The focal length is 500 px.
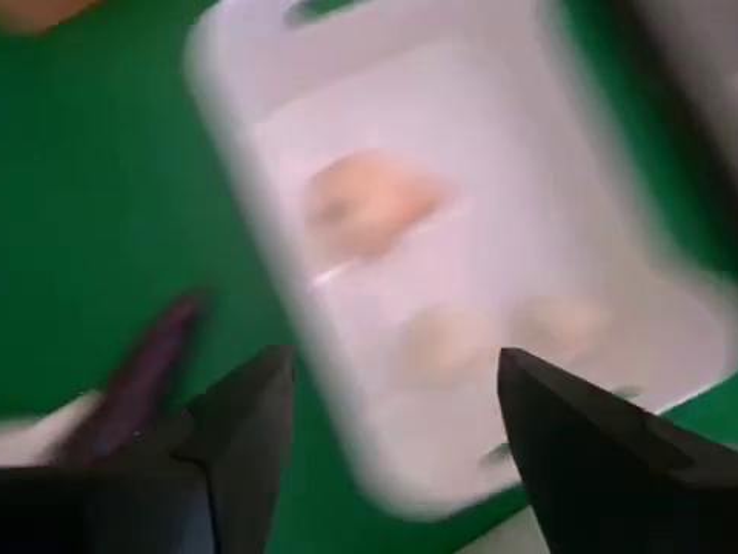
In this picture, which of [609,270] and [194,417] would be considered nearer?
[194,417]

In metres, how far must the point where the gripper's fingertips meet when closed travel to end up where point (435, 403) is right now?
0.135

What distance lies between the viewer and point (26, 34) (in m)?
0.255

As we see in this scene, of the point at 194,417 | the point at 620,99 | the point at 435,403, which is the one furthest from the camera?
the point at 620,99

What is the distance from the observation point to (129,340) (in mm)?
240

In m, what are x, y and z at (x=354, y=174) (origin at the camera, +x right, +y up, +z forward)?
(-0.008, 0.051, 0.250)

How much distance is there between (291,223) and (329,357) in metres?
0.068

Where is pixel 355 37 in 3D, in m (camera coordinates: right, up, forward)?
(-0.006, 0.108, 0.225)

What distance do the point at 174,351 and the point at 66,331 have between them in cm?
6.3

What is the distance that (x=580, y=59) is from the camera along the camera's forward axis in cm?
26.3

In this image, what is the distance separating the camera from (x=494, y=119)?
25.5 cm

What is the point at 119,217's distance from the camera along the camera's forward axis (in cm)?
24.7

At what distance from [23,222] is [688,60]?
1.126 ft

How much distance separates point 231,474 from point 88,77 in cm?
26.2

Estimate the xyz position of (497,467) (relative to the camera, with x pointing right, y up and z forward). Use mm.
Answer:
(45, -67, 177)

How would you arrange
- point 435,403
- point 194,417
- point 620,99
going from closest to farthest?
point 194,417 < point 435,403 < point 620,99

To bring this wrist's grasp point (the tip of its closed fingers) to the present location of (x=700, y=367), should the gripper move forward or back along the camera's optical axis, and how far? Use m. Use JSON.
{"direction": "forward", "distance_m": 0.064}

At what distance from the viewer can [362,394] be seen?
0.239 metres

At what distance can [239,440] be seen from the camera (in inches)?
2.64

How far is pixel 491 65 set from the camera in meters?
0.258

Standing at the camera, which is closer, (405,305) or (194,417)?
(194,417)

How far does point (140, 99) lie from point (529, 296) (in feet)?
0.722

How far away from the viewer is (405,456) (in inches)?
9.27

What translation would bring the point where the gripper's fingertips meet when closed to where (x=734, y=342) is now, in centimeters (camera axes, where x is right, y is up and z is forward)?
(11.5, -0.3, 6.0)

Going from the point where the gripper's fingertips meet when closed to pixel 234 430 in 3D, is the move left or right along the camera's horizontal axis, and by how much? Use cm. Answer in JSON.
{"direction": "left", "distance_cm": 2.6}

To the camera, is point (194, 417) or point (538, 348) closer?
point (194, 417)

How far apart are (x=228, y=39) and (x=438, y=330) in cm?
15.1
